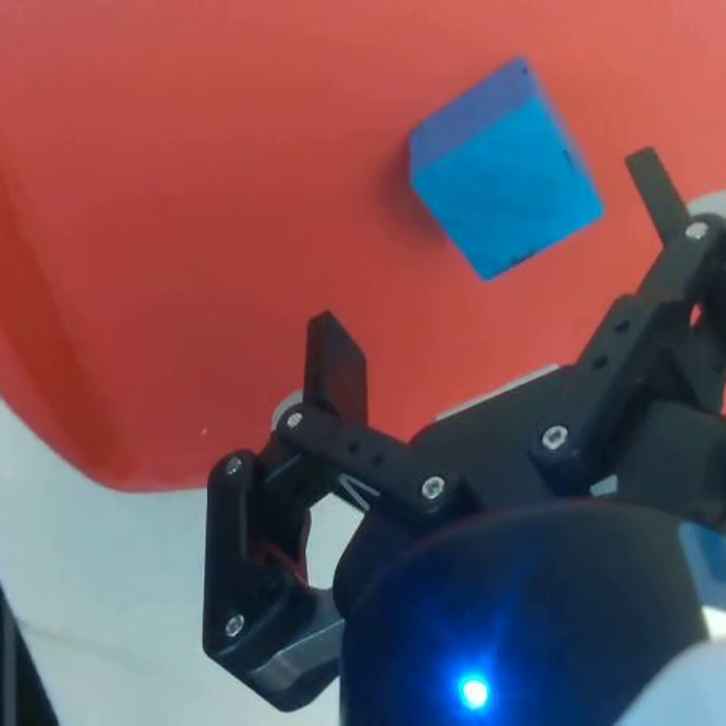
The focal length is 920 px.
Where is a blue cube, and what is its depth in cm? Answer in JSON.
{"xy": [504, 168], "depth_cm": 30.4}
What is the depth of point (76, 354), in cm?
41.3
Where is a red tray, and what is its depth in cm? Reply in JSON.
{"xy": [142, 212], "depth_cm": 37.4}
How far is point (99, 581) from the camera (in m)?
0.510
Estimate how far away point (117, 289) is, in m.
0.396
